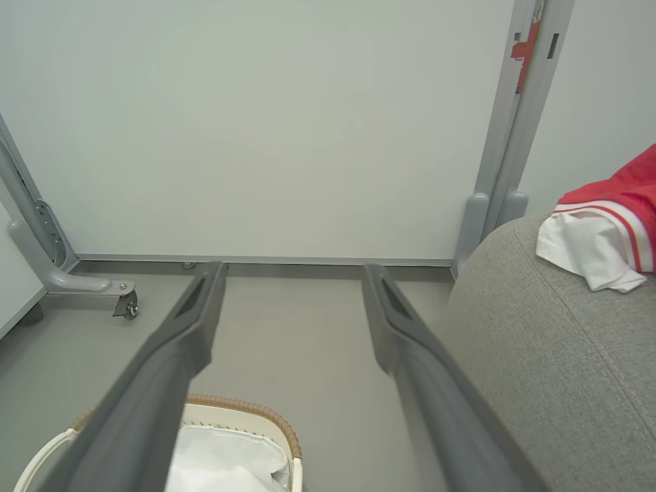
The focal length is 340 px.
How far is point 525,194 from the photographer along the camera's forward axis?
2.356 feet

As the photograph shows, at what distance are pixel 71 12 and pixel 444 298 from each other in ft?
3.064

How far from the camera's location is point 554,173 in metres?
0.700

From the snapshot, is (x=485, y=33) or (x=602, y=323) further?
(x=485, y=33)

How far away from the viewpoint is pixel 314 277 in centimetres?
90.1

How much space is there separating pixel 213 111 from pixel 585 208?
599mm

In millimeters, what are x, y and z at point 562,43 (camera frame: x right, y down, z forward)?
(368, -318, 588)

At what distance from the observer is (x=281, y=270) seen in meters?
0.930

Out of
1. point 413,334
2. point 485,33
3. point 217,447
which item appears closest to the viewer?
point 413,334

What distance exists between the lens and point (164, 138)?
685 mm

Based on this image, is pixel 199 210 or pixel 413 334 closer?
pixel 413 334

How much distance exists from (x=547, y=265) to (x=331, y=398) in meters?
0.409

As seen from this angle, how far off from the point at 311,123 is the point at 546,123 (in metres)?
0.413

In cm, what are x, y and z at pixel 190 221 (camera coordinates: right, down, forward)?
(-32.7, -6.0, 78.9)

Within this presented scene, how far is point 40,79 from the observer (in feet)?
2.050

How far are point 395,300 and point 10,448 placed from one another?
30.93 inches

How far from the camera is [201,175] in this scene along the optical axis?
0.726 meters

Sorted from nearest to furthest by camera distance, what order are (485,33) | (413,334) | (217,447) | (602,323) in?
(413,334) < (602,323) < (217,447) < (485,33)

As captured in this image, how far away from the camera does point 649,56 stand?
58.9 cm

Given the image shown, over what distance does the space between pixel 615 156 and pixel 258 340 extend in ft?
2.499

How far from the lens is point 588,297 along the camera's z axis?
31.2cm

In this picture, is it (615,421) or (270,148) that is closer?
(615,421)

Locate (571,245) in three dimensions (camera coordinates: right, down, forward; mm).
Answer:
(227, 0, 345)
